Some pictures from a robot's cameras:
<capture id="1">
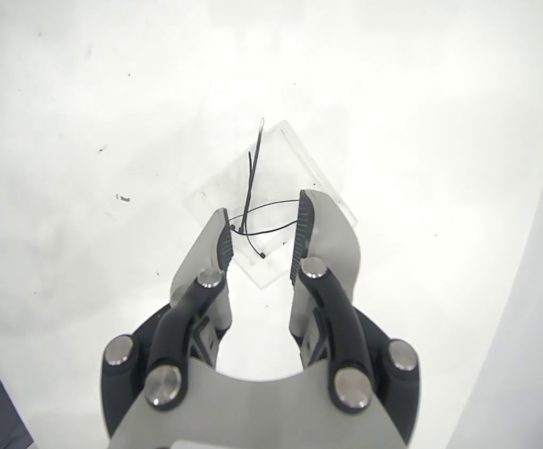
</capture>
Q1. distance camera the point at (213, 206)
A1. 217 mm.

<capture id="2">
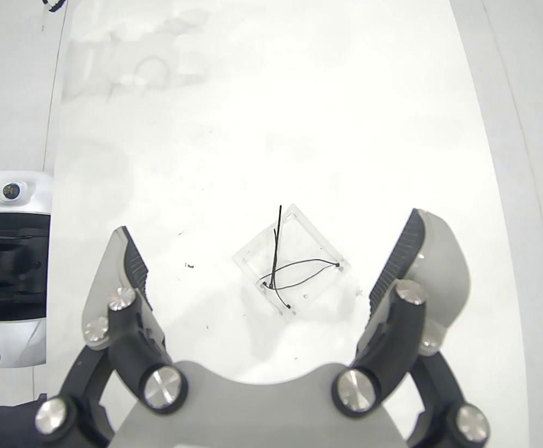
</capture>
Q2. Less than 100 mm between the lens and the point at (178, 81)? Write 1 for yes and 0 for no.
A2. 0

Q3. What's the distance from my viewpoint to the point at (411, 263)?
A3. 90 mm.

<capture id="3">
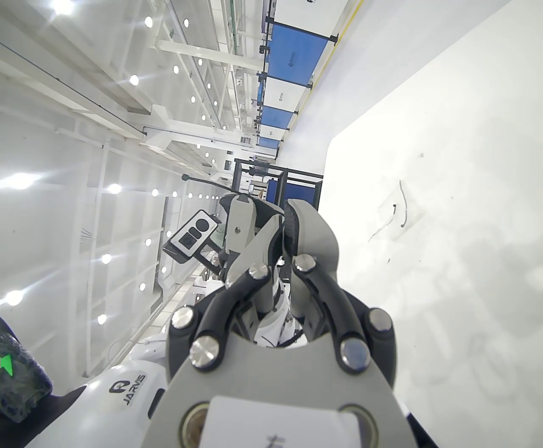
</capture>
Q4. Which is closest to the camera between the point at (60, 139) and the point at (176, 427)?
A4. The point at (176, 427).

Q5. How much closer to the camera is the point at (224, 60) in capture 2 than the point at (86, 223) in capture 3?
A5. 2980 mm.

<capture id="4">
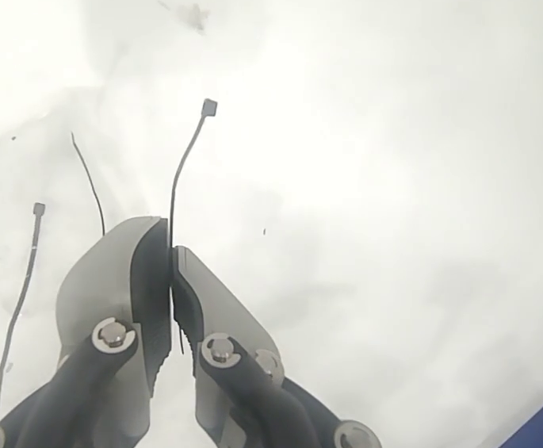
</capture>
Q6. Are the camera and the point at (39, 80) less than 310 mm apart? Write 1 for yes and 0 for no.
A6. 1

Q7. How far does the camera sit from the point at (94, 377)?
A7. 73 mm.

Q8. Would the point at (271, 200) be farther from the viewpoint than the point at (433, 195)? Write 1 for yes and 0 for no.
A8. 0

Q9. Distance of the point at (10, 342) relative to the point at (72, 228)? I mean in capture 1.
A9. 179 mm.

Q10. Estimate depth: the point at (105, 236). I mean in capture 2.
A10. 335 mm.

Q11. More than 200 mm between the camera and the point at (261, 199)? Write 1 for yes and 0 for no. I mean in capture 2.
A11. 1

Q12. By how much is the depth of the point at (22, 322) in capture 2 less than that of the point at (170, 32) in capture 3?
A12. 3208 mm.

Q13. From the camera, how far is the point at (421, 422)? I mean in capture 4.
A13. 376 mm.

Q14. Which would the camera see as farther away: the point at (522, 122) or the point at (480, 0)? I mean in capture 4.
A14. The point at (522, 122).

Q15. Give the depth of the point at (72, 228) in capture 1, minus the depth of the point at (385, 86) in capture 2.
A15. -119 mm.

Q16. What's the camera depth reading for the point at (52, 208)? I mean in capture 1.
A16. 207 mm.

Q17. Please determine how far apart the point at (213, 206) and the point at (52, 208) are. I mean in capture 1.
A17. 145 mm.

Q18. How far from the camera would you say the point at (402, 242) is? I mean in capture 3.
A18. 374 mm.

